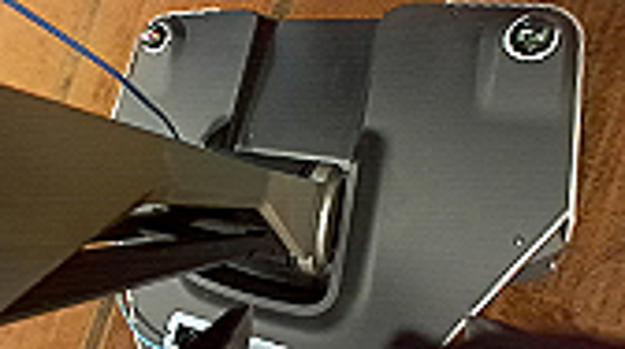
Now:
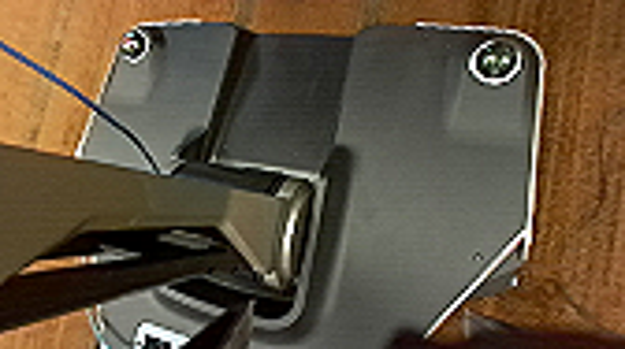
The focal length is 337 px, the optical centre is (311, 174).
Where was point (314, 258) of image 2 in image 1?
[347, 243]
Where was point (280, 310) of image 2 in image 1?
[314, 296]
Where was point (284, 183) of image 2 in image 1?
[316, 167]
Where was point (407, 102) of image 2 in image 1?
[437, 83]
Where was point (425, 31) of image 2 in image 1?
[456, 9]
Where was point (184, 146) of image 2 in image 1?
[209, 135]
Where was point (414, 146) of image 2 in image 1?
[446, 129]
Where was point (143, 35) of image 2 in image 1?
[162, 25]
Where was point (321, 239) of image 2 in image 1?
[355, 224]
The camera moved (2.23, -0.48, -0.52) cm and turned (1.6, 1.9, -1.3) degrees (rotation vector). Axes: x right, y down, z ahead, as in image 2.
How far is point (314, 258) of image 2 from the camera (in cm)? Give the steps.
In image 1: (347, 243)
Lens distortion: small
With the camera's turn undone = (347, 243) rotated by (-1.6, -1.9, 1.3) degrees = (334, 253)
Disparity in x = 334 - 314 = 20 px
Pixels from centre = 334 - 311 = 23 px
Depth = (focal length * move right - pixels from centre * move ahead) / disparity = (337 * 2.23 - 23 * (-0.52)) / 20 = (751.51 - (-11.96)) / 20 = 763.47 / 20 = 38.2 cm
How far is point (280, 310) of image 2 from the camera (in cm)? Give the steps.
In image 1: (314, 296)
Lens distortion: small
With the camera's turn undone = (314, 296) rotated by (-1.6, -1.9, 1.3) degrees = (300, 307)
Disparity in x = 300 - 280 = 20 px
Pixels from centre = 300 - 311 = -11 px
Depth = (focal length * move right - pixels from centre * move ahead) / disparity = (337 * 2.23 - (-11) * (-0.52)) / 20 = (751.51 - 5.72) / 20 = 745.79 / 20 = 37.3 cm
